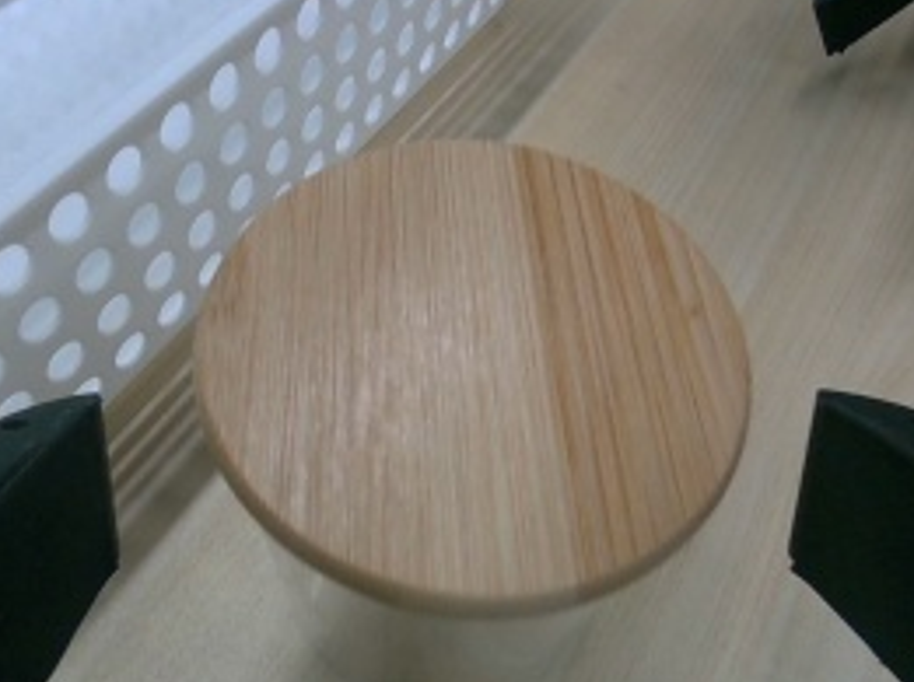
the round wooden lid at column 467, row 396 width (real) (mm) ... 66
farther item, the white perforated basket at column 85, row 211 vs the round wooden lid at column 467, row 396 ... white perforated basket
